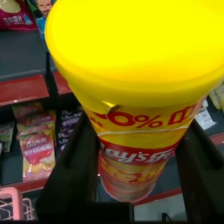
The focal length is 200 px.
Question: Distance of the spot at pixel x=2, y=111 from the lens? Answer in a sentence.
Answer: In camera coordinates, the spot at pixel x=2, y=111 has a depth of 79.7 centimetres.

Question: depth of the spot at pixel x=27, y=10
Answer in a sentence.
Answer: The distance between the lens and the spot at pixel x=27, y=10 is 43.1 centimetres.

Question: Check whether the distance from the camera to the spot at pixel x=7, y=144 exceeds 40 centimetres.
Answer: yes

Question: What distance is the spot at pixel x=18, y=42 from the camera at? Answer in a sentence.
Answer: Measured from the camera, the spot at pixel x=18, y=42 is 42.1 centimetres away.

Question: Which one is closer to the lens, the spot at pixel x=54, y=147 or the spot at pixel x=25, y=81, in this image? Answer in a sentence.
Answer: Comparing how far the spot at pixel x=54, y=147 and the spot at pixel x=25, y=81 are from the camera, the nearer is the spot at pixel x=25, y=81.

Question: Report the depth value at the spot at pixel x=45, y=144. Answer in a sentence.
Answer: The camera depth at the spot at pixel x=45, y=144 is 69.7 centimetres.

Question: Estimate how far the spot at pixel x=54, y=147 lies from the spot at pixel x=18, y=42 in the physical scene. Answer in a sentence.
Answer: The distance of the spot at pixel x=18, y=42 from the spot at pixel x=54, y=147 is about 39.1 centimetres.

